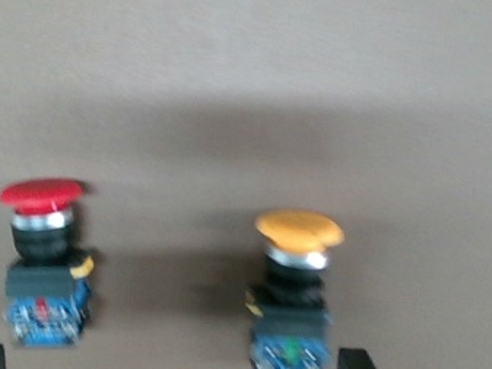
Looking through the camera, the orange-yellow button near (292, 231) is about 27 centimetres away.
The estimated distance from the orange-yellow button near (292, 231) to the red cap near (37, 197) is 12 centimetres.
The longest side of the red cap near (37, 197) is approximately 4 centimetres.
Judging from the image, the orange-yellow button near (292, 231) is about 4 centimetres long.
